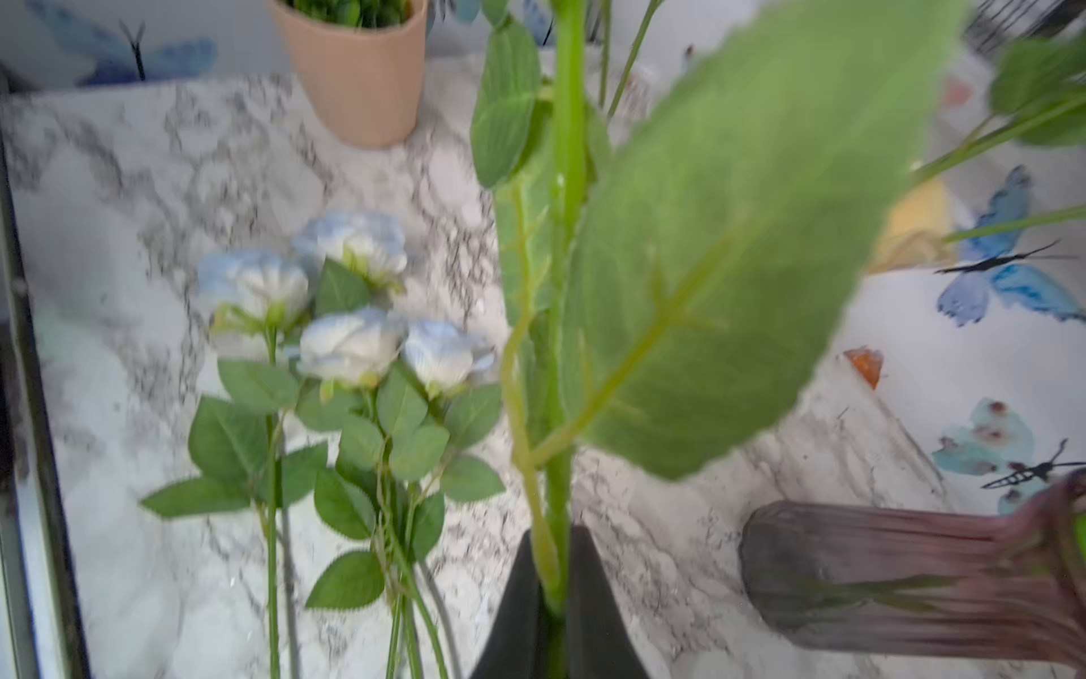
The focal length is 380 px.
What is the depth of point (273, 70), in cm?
48.8
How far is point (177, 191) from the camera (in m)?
0.350
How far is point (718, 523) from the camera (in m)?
0.349
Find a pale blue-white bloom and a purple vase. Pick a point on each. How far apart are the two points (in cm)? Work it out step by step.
Pale blue-white bloom: at (447, 355), depth: about 28.1 cm
Purple vase: at (857, 578), depth: about 25.1 cm
Offset in the image plane: about 31.2 cm
Depth offset = 28.1 - 25.1 = 3.0 cm
Total distance = sqrt(offset in the image plane^2 + depth offset^2) = sqrt(31.2^2 + 3.0^2) = 31.3 cm
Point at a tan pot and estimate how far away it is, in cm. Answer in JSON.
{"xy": [360, 69], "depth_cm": 32.9}
